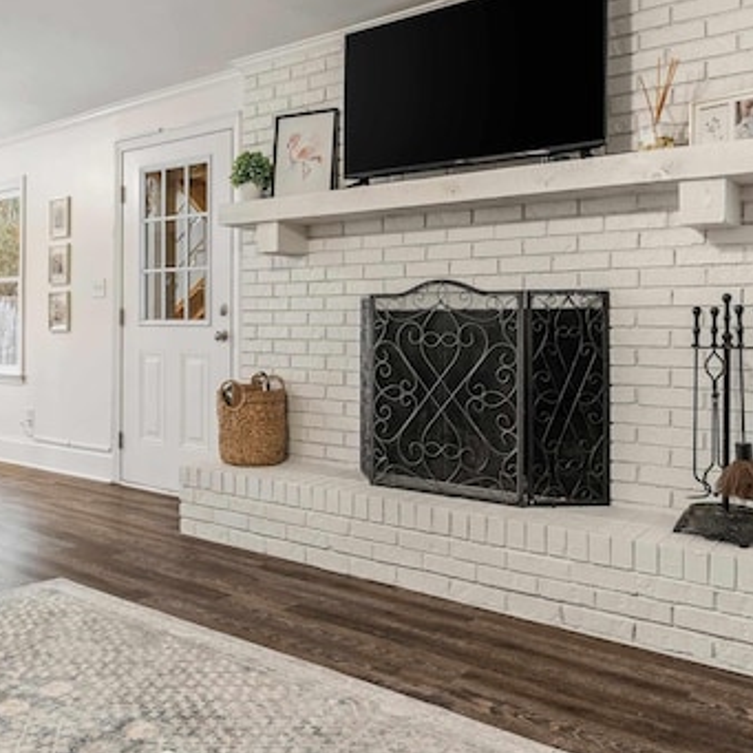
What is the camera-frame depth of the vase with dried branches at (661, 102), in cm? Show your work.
Opposite edges: (662, 57), (655, 149)
True size across the line of sight: about 33.5 cm
Apparent size = sqrt((662 - 655)^2 + (149 - 57)^2) = 92 px
Focal length: about 820 px
Distance from the camera = focal length * true size / apparent size = 820 * 33.5 / 92 = 298.6 cm
